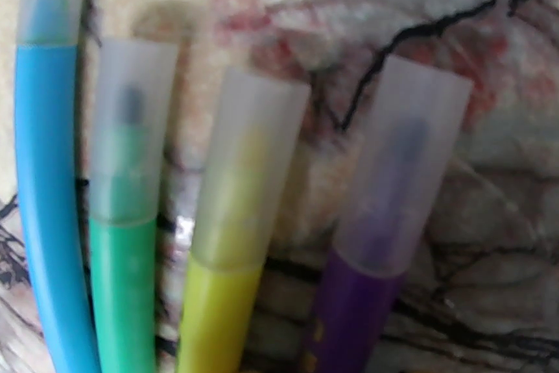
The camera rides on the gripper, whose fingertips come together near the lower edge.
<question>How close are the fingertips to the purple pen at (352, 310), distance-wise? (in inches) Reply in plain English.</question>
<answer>From the end effector fingertips to the purple pen at (352, 310) it is 0.9 in.</answer>
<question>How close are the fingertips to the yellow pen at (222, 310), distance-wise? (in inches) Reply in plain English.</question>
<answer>From the end effector fingertips to the yellow pen at (222, 310) it is 1.2 in.</answer>
